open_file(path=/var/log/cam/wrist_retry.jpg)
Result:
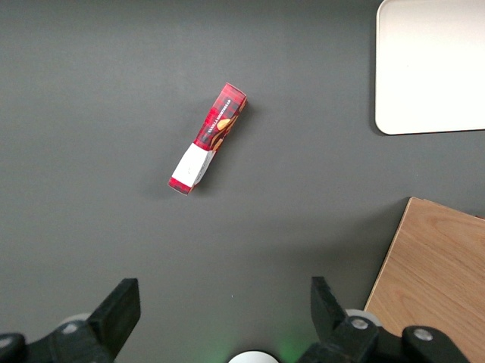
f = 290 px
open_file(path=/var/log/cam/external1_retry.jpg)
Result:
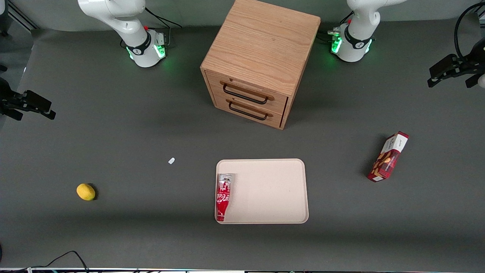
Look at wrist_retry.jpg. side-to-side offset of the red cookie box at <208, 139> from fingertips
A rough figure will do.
Left by 5 centimeters
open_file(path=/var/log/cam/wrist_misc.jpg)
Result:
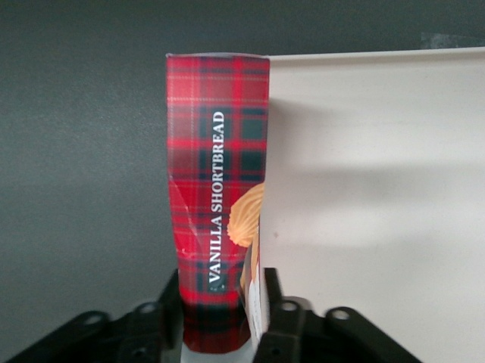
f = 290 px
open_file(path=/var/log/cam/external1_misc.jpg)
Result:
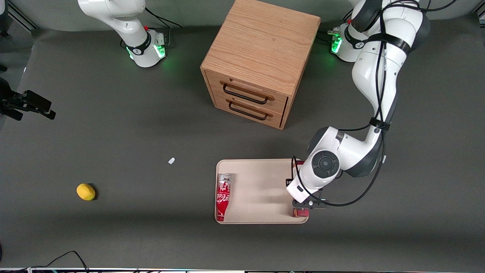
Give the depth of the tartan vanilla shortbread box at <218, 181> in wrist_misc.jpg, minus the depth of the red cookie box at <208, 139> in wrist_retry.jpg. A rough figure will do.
-40 centimeters
